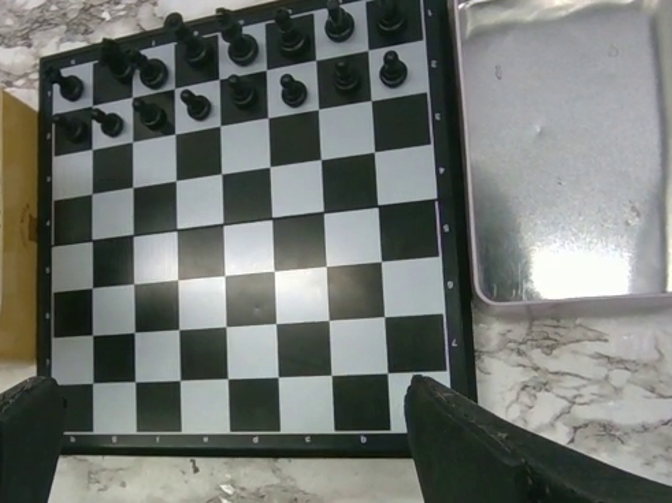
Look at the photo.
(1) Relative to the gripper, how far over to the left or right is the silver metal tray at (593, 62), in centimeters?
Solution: Right: 19.3 centimeters.
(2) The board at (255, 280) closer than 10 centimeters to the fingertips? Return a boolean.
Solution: False
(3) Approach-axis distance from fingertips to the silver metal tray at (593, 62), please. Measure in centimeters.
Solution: 23.3 centimeters.
